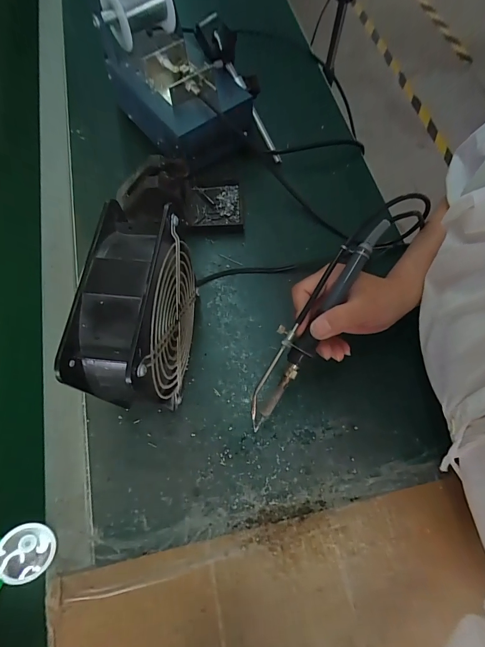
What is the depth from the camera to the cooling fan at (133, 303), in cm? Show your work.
Edges: (167, 204), (127, 407)
True span across the line of sight ≈ 18.4 cm
Span in pixels = √((167 − 127)² + (407 − 204)²) = 207 px
Focal length ≈ 340 px
Distance = focal length × true span / span in pixels = 340 × 18.4 / 207 = 30.2 cm
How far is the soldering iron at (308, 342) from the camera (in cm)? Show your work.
Edges: (382, 219), (254, 432)
True span across the line of sight ≈ 21.5 cm
Span in pixels = √((382 − 254)² + (432 − 219)²) = 249 px
Distance = focal length × true span / span in pixels = 340 × 21.5 / 249 = 29.4 cm
